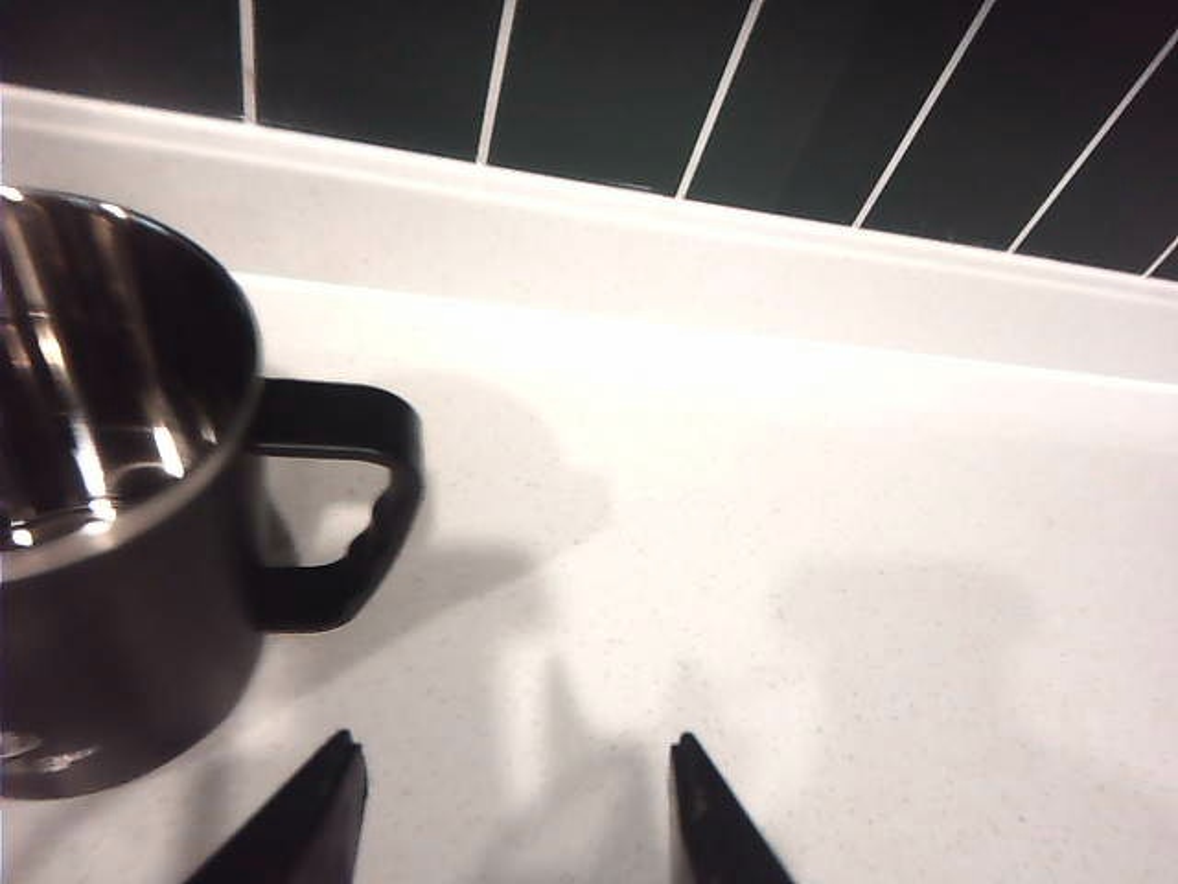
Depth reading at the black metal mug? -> 14.5 centimetres.
